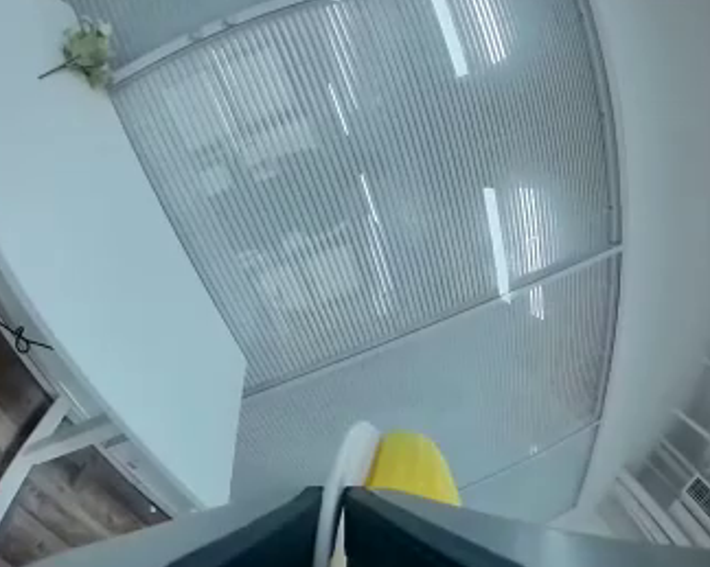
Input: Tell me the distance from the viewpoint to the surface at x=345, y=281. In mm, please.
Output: Approximately 1118 mm.
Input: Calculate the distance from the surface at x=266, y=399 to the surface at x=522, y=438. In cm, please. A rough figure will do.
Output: Somewhere around 143 cm.
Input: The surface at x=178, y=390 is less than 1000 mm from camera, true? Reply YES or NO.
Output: YES.
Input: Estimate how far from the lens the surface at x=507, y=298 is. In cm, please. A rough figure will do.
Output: Maybe 128 cm.
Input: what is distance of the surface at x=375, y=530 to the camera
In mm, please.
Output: 77 mm.
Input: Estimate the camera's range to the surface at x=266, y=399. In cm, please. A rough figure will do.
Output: Close to 120 cm.
